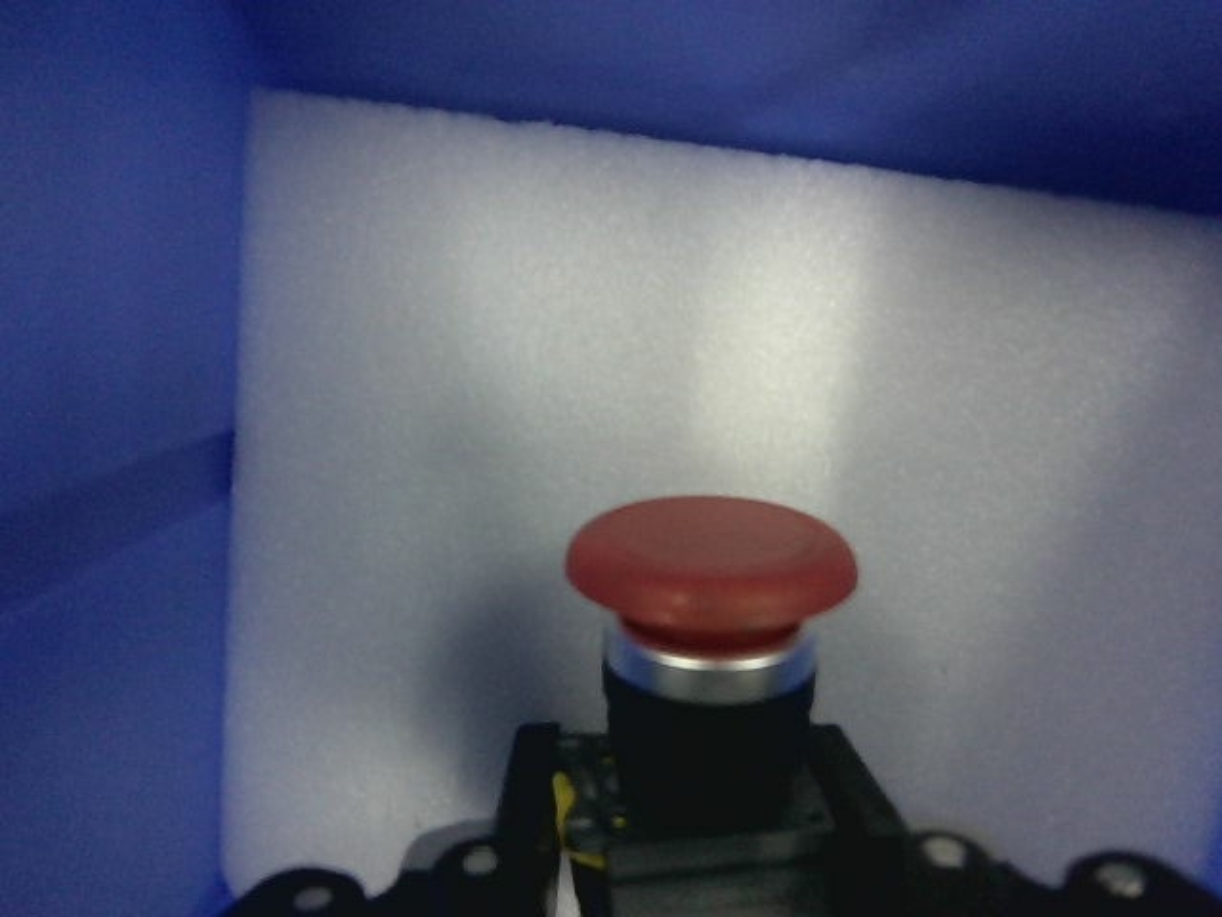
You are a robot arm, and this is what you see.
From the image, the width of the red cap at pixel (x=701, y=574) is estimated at 4.3 centimetres.
